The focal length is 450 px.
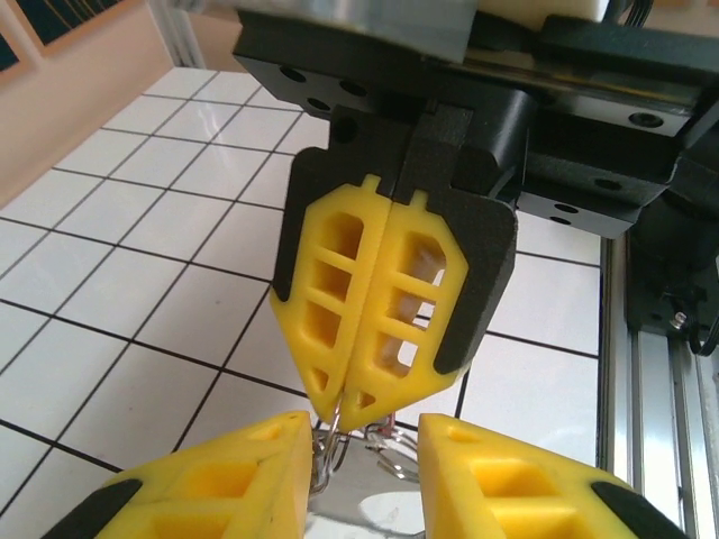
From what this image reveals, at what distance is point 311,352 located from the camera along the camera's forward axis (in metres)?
0.111

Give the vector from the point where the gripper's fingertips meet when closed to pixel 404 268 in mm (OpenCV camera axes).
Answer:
(9, -35, 6)

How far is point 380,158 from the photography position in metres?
0.096

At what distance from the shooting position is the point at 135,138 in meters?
0.642

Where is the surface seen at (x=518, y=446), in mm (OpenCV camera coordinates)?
(27, 29, 74)

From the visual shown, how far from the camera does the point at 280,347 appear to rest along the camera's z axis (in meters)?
0.394

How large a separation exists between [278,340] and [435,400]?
14.6cm

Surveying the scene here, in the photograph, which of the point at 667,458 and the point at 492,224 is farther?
the point at 667,458

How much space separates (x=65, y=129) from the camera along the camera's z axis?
651 mm

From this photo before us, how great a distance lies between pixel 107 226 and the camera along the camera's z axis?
1.712 ft

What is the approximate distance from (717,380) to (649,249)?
120mm

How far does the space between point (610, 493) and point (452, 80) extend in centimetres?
7.6

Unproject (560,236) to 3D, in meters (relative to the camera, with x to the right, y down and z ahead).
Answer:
(0.204, -0.036, 0.445)

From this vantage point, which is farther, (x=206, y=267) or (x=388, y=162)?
(x=206, y=267)

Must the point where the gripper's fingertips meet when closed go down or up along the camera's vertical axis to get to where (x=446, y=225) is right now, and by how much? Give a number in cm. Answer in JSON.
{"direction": "up", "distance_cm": 4.4}

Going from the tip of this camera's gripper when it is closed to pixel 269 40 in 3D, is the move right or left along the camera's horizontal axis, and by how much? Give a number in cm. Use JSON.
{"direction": "left", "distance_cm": 2.2}

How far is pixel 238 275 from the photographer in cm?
45.3

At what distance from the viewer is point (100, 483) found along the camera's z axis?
331 millimetres

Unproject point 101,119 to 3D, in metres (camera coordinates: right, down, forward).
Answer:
(-0.400, -0.238, 0.688)

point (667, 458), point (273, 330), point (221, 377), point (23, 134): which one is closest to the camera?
point (667, 458)

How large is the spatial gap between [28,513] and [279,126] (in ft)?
1.658

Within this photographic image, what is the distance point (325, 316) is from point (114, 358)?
1.192 feet

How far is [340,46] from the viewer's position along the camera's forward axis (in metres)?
0.095

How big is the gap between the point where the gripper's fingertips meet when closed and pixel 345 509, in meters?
0.248

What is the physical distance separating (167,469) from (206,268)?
0.417m

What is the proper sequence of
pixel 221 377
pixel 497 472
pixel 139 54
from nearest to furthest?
pixel 497 472 < pixel 221 377 < pixel 139 54

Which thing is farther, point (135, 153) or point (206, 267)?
point (135, 153)
